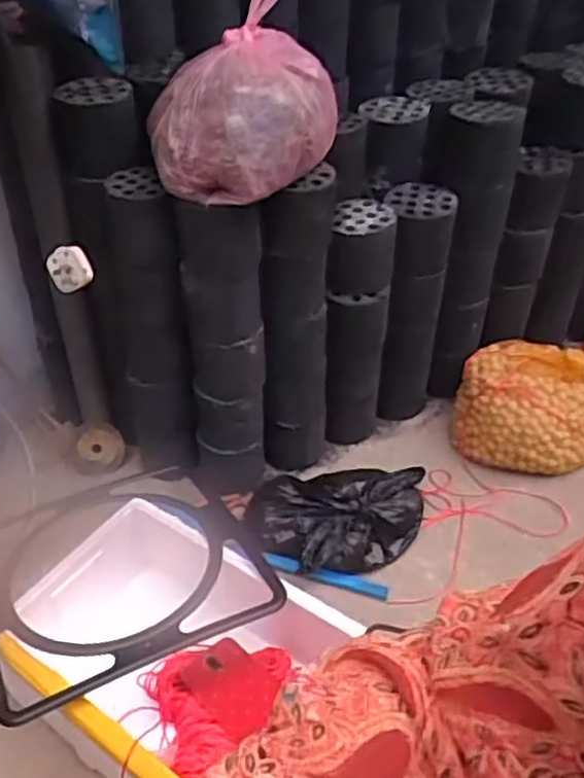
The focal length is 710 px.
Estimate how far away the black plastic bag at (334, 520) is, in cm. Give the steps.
Edges: (245, 521), (423, 514)
Physical span ≈ 25.1 cm
Span in the image = √((423 - 245)² + (521 - 514)²) = 178 px
Depth = focal length · physical span / span in the image = 710 · 25.1 / 178 = 100.1 cm
